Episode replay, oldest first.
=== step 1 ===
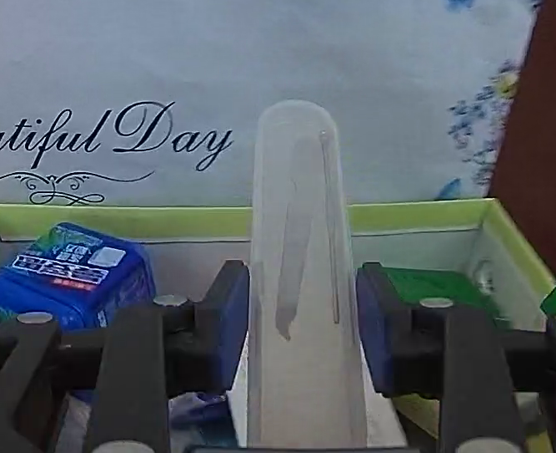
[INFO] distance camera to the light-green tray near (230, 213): 30.7 centimeters.
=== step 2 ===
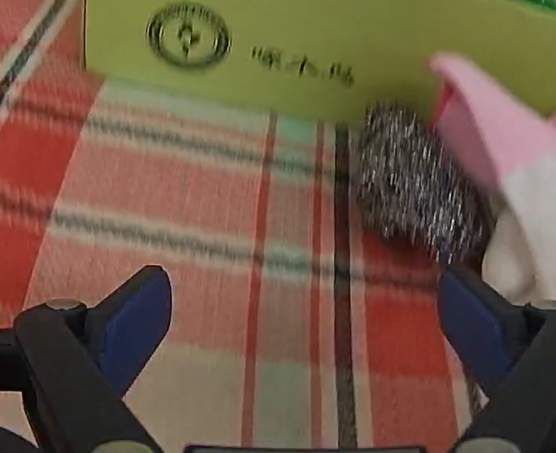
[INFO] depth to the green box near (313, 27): 23.9 centimeters.
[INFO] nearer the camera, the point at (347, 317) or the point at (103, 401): The point at (103, 401).
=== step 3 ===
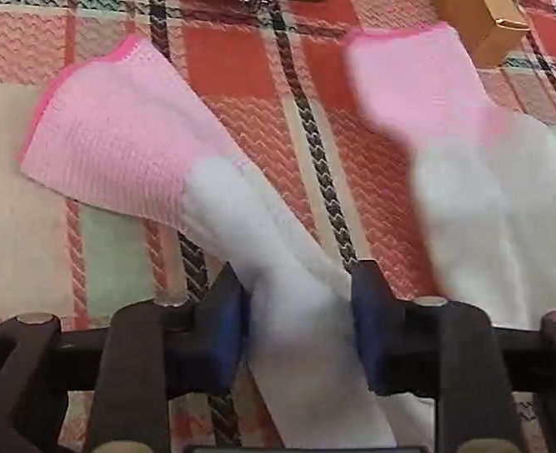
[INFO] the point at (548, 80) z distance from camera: 29.2 centimeters.
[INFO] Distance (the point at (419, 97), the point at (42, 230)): 14.0 centimeters.
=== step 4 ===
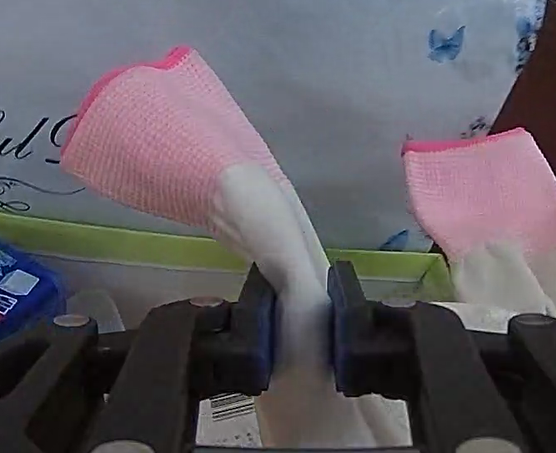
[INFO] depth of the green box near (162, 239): 28.0 centimeters.
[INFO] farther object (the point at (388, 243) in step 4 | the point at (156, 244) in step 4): The point at (388, 243) in step 4.
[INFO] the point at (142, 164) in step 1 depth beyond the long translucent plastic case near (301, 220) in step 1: 13.0 centimeters.
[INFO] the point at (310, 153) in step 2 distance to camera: 27.1 centimeters.
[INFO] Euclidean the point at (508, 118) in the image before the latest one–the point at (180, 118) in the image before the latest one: 13.3 centimeters.
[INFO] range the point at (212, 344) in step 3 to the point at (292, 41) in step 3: 16.5 centimeters.
